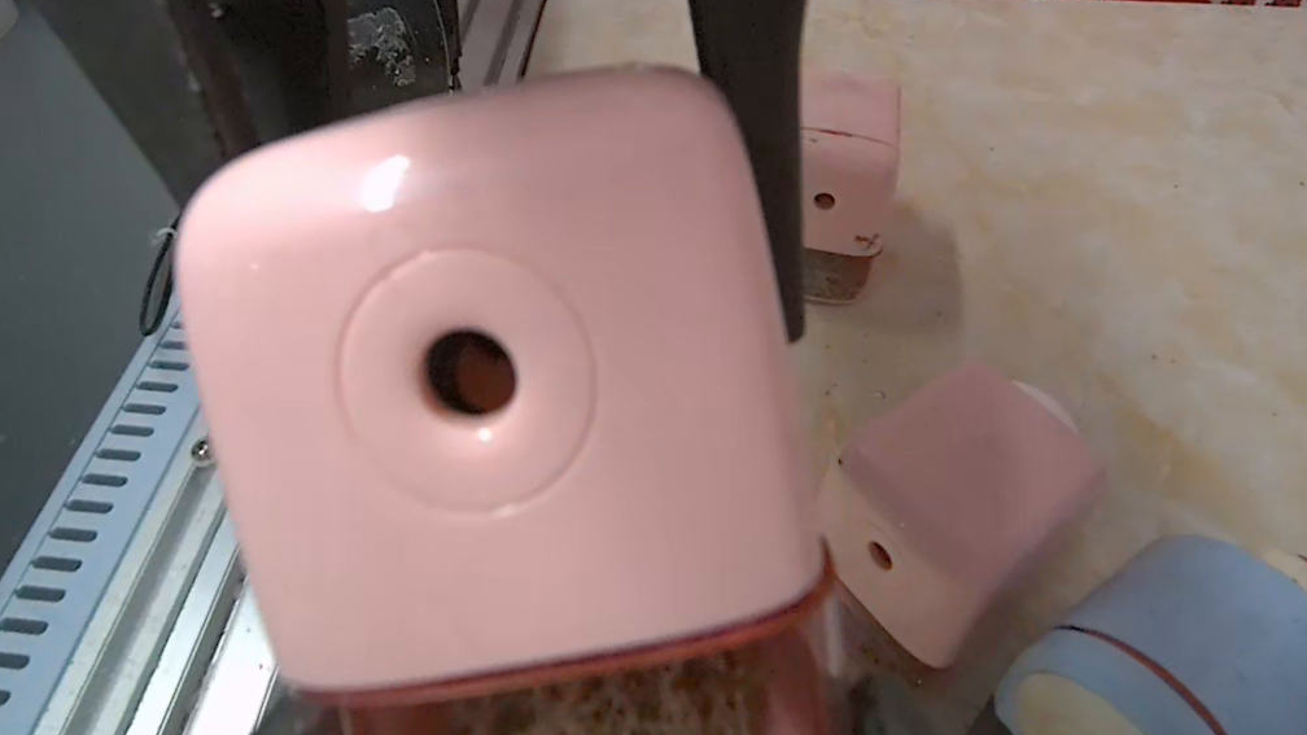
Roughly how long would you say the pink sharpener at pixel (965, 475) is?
8.1 centimeters
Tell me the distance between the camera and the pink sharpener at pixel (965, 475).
24.9 centimeters
